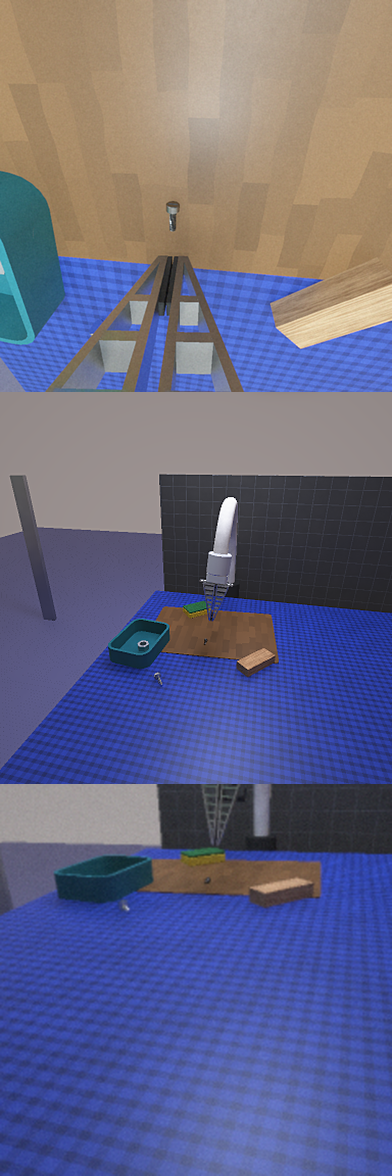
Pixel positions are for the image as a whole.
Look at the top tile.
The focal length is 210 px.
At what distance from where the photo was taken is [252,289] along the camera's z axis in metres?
0.219

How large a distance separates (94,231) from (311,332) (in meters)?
0.230

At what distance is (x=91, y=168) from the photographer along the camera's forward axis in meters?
0.168

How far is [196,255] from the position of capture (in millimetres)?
201

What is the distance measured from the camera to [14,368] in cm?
37.9

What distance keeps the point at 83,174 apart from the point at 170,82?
0.102 meters

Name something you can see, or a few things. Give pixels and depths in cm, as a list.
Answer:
- bolt [172, 210]: 16.5 cm
- block [336, 305]: 17.8 cm

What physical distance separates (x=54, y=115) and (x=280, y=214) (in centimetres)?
18.8

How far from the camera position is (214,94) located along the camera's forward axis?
13.3 cm

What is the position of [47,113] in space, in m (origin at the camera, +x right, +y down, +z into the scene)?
(-0.107, -0.060, 0.150)

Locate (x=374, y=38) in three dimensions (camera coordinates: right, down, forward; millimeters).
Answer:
(97, -86, 113)

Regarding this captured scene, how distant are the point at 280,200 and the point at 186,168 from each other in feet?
0.257

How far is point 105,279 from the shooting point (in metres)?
0.235

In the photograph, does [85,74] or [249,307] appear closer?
[85,74]

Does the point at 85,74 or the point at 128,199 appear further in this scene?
the point at 128,199

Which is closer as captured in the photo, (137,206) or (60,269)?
(137,206)

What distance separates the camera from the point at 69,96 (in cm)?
14.3

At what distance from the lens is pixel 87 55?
13.0cm
